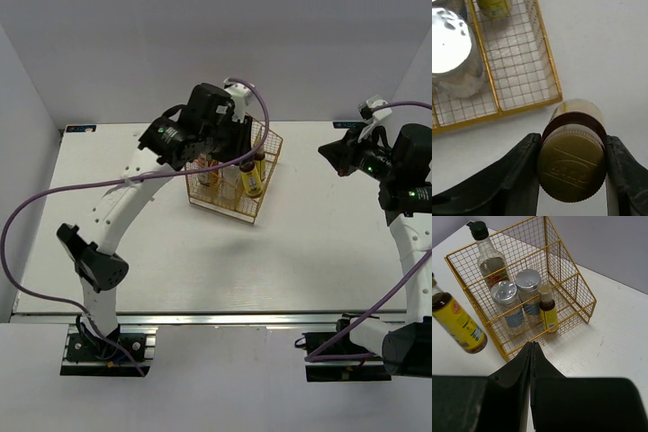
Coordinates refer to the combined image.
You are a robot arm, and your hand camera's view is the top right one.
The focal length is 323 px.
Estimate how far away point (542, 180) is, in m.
0.091
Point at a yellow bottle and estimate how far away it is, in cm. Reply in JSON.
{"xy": [573, 151], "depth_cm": 12.8}
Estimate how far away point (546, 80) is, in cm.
47.1
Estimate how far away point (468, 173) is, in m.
0.438
